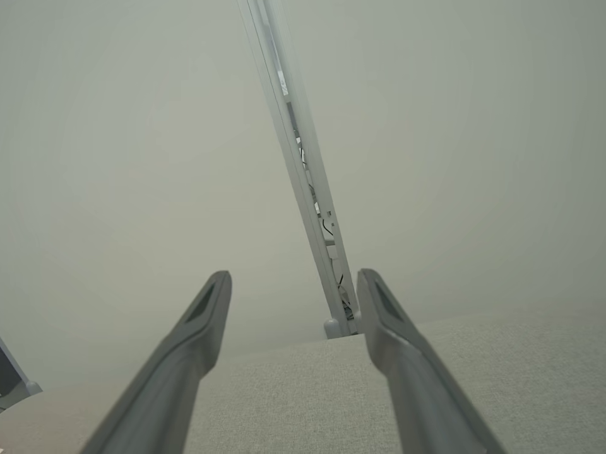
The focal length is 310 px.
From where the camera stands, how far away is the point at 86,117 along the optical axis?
64.3cm

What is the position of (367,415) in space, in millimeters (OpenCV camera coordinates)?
(62, 185, 307)

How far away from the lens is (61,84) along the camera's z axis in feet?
2.054

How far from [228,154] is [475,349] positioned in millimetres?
539

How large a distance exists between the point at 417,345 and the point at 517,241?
70.4cm

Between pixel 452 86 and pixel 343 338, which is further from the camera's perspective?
pixel 452 86

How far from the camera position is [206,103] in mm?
623

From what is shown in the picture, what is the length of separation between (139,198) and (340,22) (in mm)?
548

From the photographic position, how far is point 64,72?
61.9cm

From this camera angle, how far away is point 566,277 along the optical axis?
65.9cm

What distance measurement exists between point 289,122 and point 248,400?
493 mm

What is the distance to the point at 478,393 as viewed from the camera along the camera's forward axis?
0.302m

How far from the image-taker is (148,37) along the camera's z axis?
0.594 metres

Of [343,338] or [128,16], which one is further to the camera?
[128,16]

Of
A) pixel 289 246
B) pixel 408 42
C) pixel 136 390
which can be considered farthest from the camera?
pixel 289 246

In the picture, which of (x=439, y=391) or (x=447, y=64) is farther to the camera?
(x=447, y=64)

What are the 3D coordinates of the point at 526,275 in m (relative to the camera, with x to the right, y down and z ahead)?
(0.469, 0.103, 0.668)

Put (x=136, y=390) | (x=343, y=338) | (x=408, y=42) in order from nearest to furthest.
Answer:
(x=136, y=390), (x=343, y=338), (x=408, y=42)

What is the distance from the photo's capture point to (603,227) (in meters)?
0.620

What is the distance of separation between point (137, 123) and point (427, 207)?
0.628m

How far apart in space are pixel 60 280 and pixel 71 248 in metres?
0.103

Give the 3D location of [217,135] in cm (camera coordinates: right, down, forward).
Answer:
(-17.7, -18.8, 63.9)

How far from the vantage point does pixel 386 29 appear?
0.562 meters
